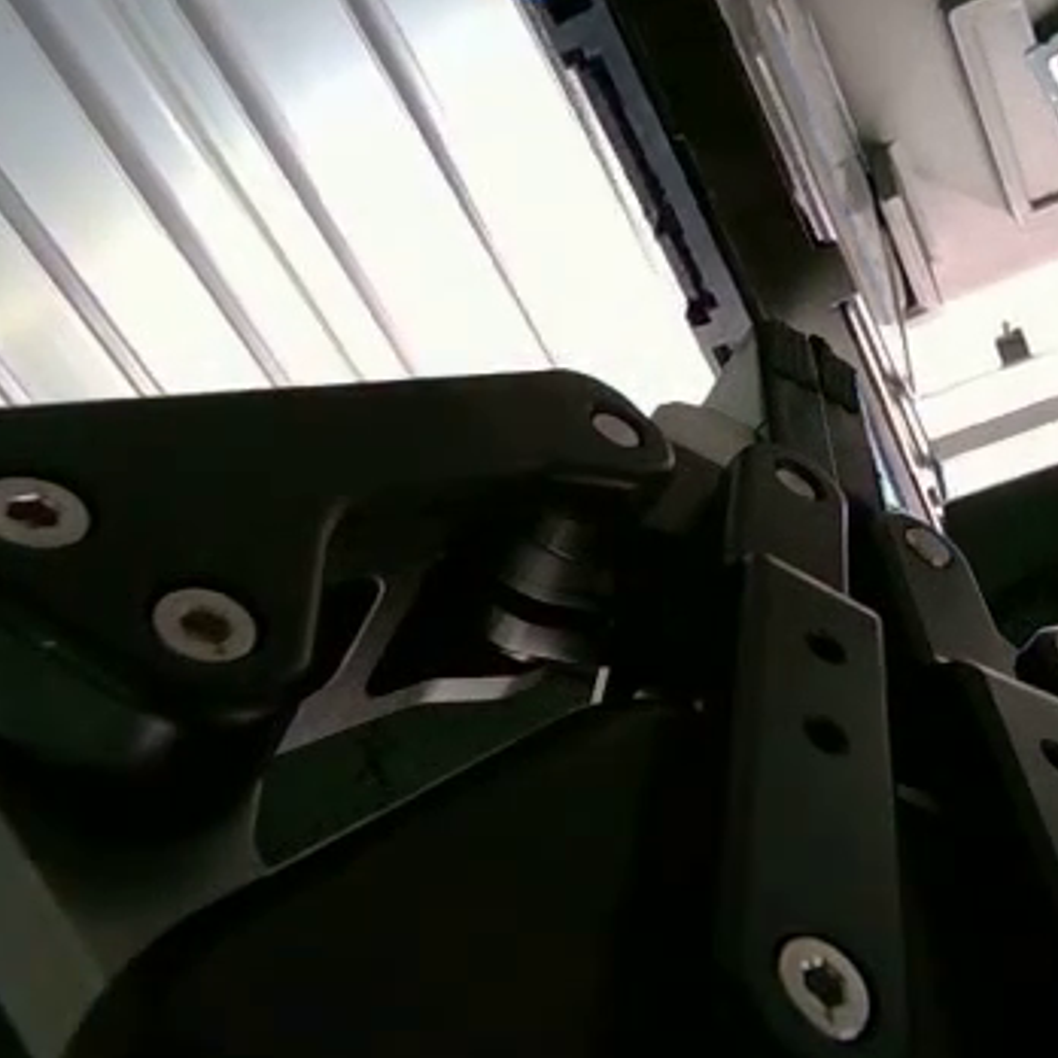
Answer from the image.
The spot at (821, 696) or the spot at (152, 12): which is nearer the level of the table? the spot at (152, 12)
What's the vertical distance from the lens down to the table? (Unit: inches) 12.4 in
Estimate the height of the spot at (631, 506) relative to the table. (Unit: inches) 8.7 in
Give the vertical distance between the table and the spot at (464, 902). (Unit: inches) 10.5 in
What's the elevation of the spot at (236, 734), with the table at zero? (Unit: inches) 10.3 in
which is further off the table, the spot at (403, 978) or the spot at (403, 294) the spot at (403, 978)
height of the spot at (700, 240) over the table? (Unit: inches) 6.1 in
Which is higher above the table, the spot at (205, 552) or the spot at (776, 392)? the spot at (205, 552)
